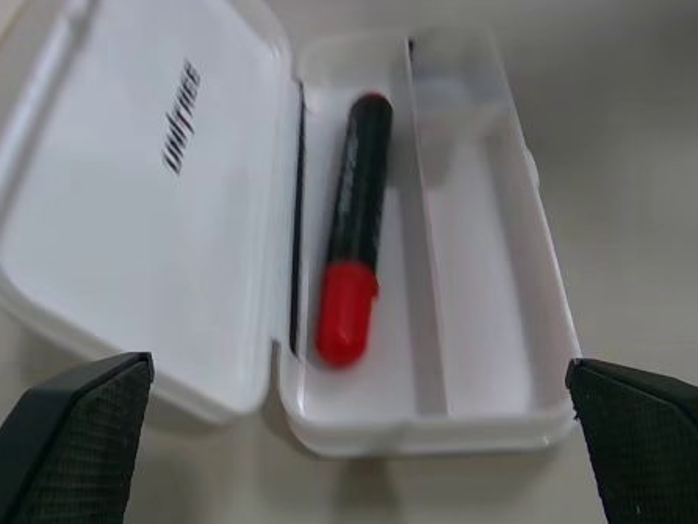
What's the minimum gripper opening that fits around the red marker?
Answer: Maybe 1.6 centimeters.
